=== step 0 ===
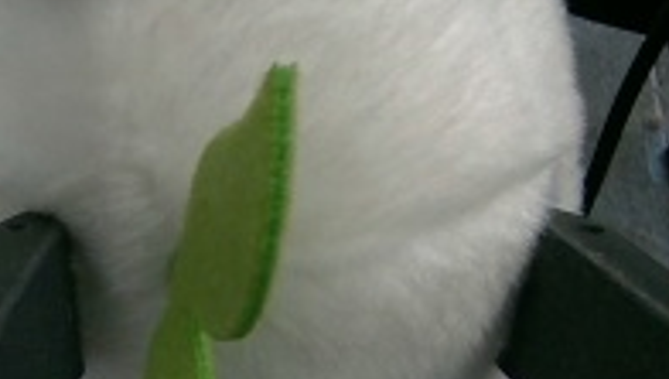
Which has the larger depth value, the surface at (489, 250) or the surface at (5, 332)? surface at (489, 250)
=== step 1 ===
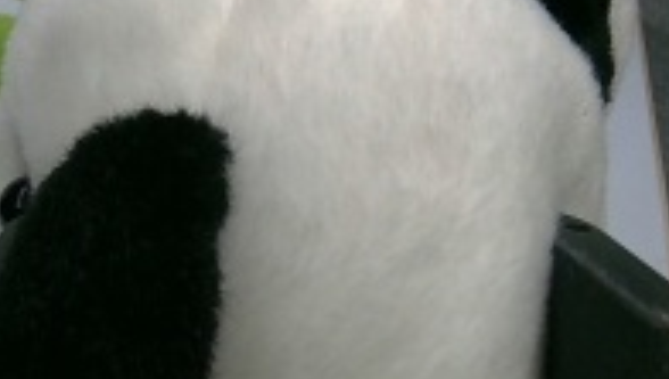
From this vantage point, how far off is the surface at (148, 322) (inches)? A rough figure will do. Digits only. 3
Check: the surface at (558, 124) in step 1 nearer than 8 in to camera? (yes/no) Yes
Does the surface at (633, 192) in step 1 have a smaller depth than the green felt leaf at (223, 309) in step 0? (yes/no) No
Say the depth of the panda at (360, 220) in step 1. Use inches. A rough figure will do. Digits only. 3
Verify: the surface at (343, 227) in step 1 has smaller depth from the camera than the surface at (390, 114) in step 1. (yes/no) Yes
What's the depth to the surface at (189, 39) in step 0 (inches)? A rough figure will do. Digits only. 4
